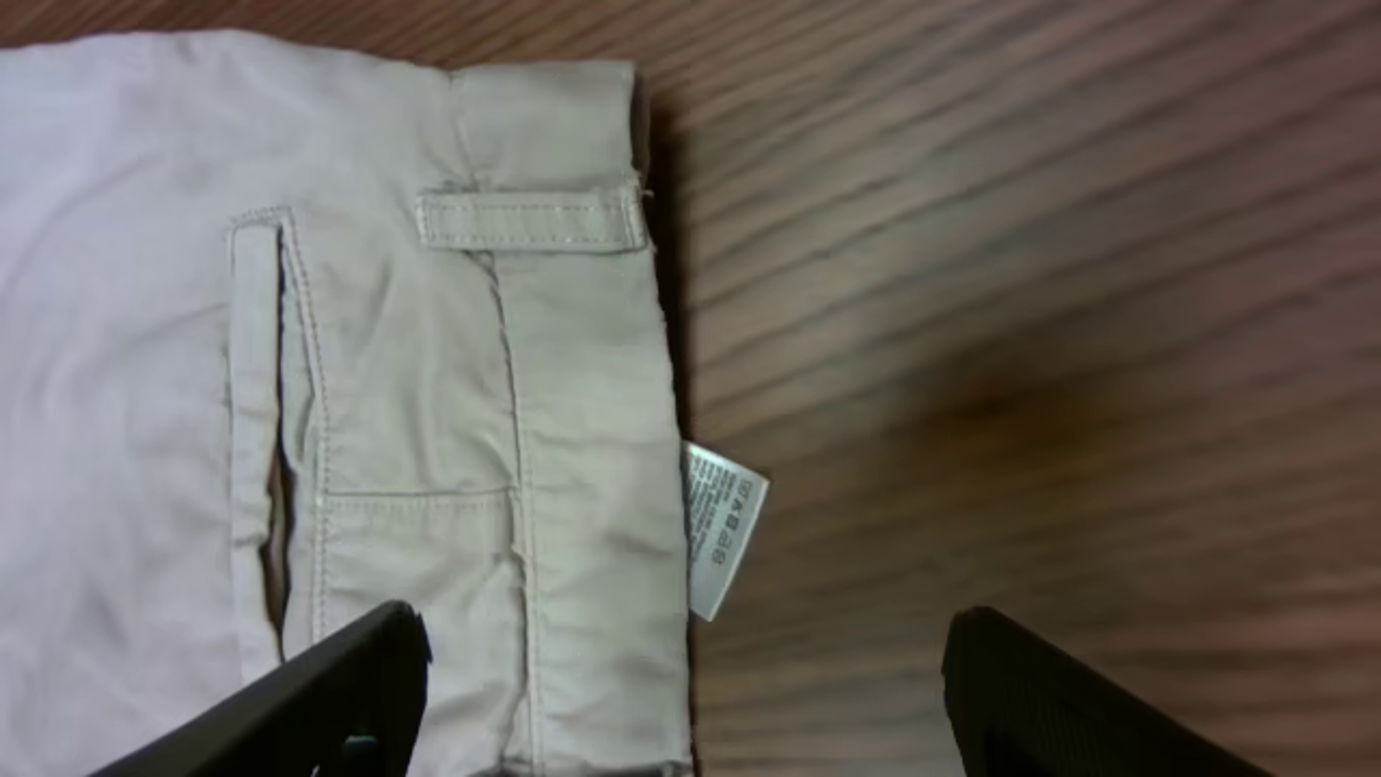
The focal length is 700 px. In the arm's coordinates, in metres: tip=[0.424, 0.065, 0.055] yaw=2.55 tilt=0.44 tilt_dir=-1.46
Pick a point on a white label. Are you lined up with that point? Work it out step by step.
White label: pixel (726, 488)
Where the gripper would land: (769, 517)
Gap right in the picture ≈ -0.011 m
Gap up in the picture ≈ 0.005 m
Picture right, in the arm's axes = (cos(yaw), sin(yaw)) = (cos(2.55), sin(2.55)) = (-0.830, 0.558)
Picture up, in the arm's axes = (-sin(yaw), cos(yaw)) = (-0.558, -0.830)
Move = gap right · picture right + gap up · picture up = -0.011 · (-0.830, 0.558) + 0.005 · (-0.558, -0.830) = (0.006, -0.010) m
Goal = tip + move = (0.424, 0.065) + (0.006, -0.010) = (0.430, 0.055) m
Length of the move = √(0.006² + (-0.010)²) = 0.012 m
Lined up (within 0.02 m)? 0.012 < 0.02, so yes
